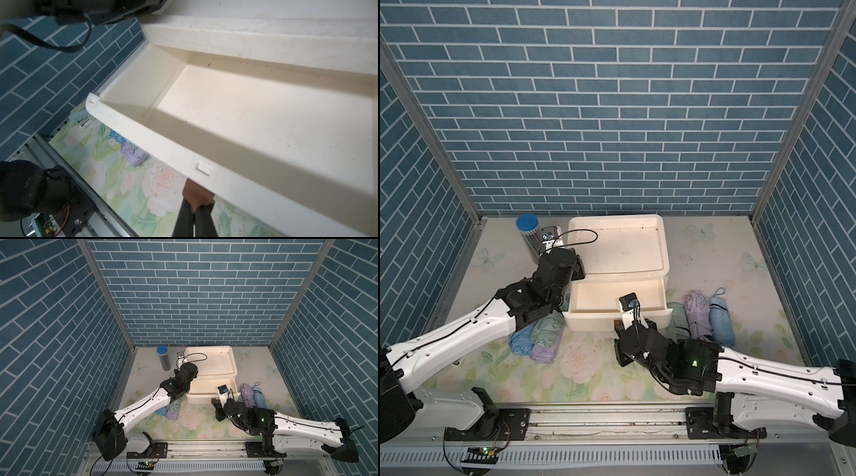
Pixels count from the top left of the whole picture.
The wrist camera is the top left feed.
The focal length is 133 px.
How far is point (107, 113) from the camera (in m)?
0.12
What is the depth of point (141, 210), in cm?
29.2
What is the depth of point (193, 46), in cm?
12.1
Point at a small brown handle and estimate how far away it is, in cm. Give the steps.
Location: (195, 193)
Endpoints: (183, 190), (207, 205)
Span in pixels = √((207 - 183)² + (205 - 190)²) = 28 px
Physical span ≈ 1.7 cm
Distance = focal length × physical span / span in pixels = 133 × 1.7 / 28 = 8.1 cm
